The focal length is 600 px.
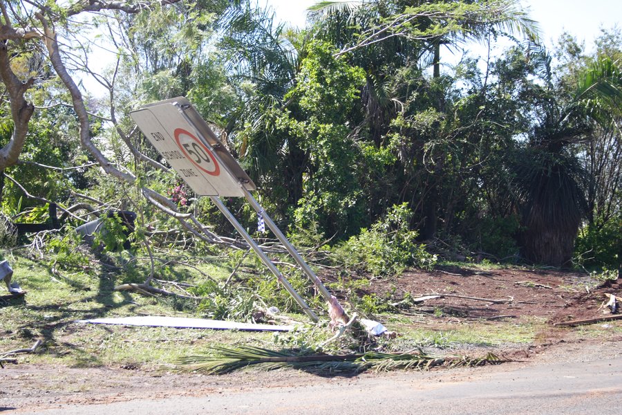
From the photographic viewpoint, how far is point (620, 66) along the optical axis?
1620cm

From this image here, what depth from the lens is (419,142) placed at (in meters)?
14.7

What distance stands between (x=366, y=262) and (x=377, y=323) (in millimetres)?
4174

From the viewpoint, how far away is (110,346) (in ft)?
20.5

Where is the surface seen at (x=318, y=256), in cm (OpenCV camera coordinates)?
(13, 85, 1053)

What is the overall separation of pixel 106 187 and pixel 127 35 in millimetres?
2903

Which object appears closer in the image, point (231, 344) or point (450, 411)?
point (450, 411)

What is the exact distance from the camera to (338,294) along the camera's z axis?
9477 millimetres

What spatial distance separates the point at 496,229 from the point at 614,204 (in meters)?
4.36

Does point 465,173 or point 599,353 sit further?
point 465,173

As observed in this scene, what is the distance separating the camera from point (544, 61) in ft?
50.6

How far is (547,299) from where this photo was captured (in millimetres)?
10367

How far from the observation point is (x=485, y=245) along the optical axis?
1546cm

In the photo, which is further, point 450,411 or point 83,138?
point 83,138

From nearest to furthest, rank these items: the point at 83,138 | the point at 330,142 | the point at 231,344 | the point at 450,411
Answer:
the point at 450,411 → the point at 231,344 → the point at 83,138 → the point at 330,142

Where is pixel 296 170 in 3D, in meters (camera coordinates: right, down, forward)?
(-0.36, -0.95, 15.47)

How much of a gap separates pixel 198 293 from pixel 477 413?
17.0 ft

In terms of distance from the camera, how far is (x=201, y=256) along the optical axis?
10.9m

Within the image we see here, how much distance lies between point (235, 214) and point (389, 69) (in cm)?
535

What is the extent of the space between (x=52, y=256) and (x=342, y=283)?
4428mm

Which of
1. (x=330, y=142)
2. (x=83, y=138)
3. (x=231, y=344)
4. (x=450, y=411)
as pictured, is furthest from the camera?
(x=330, y=142)

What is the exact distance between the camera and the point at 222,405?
4320 millimetres

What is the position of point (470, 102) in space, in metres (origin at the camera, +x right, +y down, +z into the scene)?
(3.79, -2.49, 14.37)
